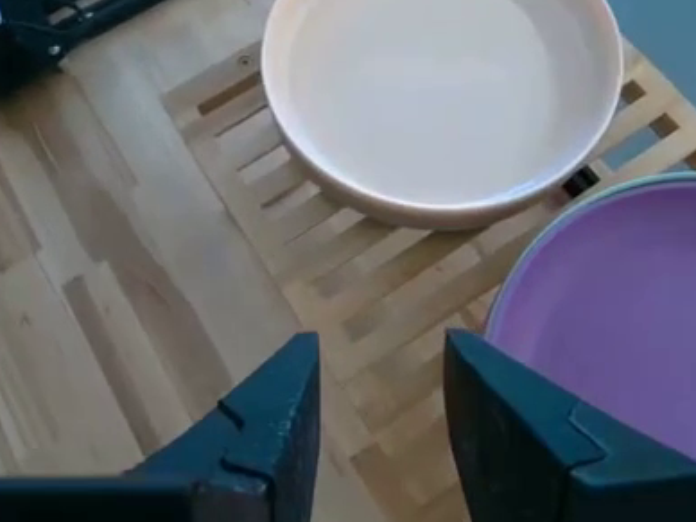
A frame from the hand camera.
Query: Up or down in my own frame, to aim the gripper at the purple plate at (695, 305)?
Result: down
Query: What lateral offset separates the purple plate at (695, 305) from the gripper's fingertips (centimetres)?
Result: right: 15.6 cm
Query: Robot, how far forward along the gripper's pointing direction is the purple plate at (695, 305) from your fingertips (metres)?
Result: about 0.142 m
